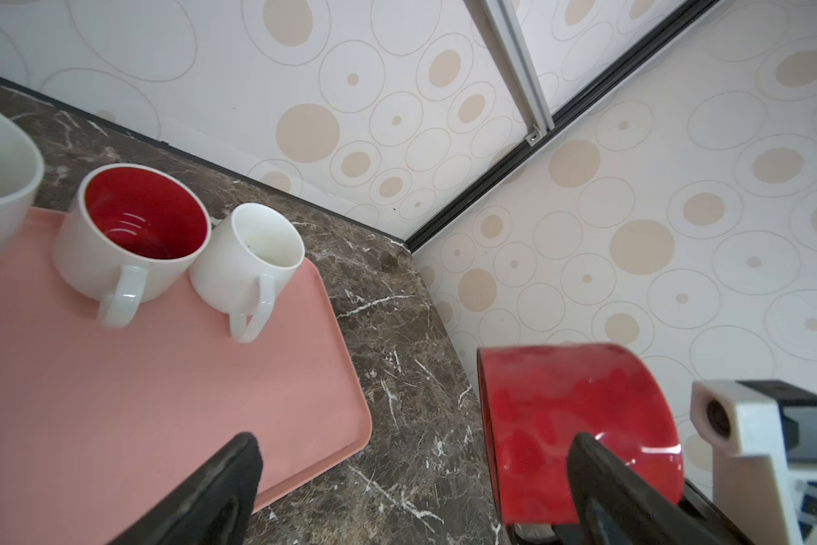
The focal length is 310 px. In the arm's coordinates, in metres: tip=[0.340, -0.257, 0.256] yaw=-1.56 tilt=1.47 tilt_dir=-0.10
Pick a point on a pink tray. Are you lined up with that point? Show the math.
Pink tray: at (105, 410)
Going straight down, the gripper lands: below the picture
Gap right in the picture ≈ -0.067 m
Gap up in the picture ≈ 0.087 m
Picture right, in the arm's axes = (cos(yaw), sin(yaw)) = (cos(-1.56), sin(-1.56)) = (0.011, -1.000)
Picture up, in the arm's axes = (-sin(yaw), cos(yaw)) = (1.000, 0.011)
Move = gap right × picture right + gap up × picture up = -0.067 × (0.011, -1.000) + 0.087 × (1.000, 0.011) = (0.086, 0.068) m
Target = tip + move = (0.340, -0.257) + (0.086, 0.068) = (0.426, -0.189) m
Distance to move = √(0.086² + 0.068²) = 0.110 m
Lined up (within 0.02 m)? 0.110 ≥ 0.02, so no
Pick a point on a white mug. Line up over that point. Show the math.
White mug: at (252, 257)
Going straight down, the gripper lands: below the picture
Gap right in the picture ≈ -0.055 m
Gap up in the picture ≈ 0.202 m
Picture right, in the arm's axes = (cos(yaw), sin(yaw)) = (cos(-1.56), sin(-1.56)) = (0.011, -1.000)
Picture up, in the arm's axes = (-sin(yaw), cos(yaw)) = (1.000, 0.011)
Move = gap right × picture right + gap up × picture up = -0.055 × (0.011, -1.000) + 0.202 × (1.000, 0.011) = (0.201, 0.057) m
Target = tip + move = (0.340, -0.257) + (0.201, 0.057) = (0.541, -0.200) m
Distance to move = √(0.201² + 0.057²) = 0.209 m
Lined up before the move (within 0.02 m)? 0.209 ≥ 0.02, so no
